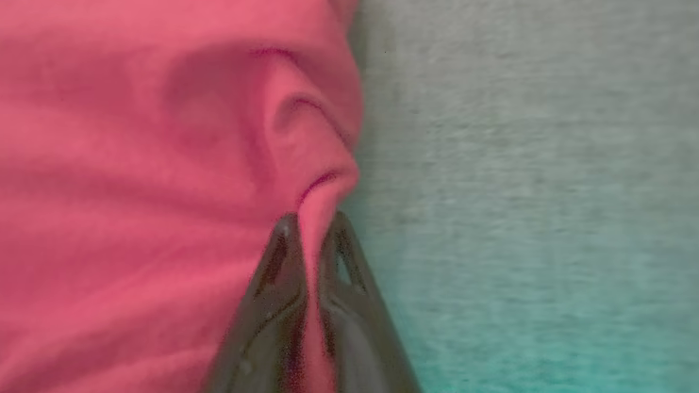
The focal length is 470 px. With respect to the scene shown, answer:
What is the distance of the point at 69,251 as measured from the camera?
0.306 ft

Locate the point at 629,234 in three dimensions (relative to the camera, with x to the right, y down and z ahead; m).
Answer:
(0.056, 0.008, 0.098)

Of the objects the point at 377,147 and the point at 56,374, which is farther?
the point at 377,147

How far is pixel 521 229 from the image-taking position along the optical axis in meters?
0.102

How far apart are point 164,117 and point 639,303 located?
3.94 inches

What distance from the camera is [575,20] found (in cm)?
12.0

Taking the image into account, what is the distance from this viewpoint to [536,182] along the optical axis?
105 mm

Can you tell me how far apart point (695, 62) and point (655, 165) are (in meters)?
0.029

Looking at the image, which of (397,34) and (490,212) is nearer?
(490,212)

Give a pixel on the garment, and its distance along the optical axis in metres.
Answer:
(79,142), 0.096 metres

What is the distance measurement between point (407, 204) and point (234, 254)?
41 mm

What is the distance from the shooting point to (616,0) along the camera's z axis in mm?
120

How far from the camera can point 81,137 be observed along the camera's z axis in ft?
0.316

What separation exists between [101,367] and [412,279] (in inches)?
2.55

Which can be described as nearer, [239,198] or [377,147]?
[239,198]

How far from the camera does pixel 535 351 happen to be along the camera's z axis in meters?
0.093

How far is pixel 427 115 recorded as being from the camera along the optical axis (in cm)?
11.7

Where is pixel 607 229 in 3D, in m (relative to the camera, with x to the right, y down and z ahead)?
(0.052, 0.007, 0.099)
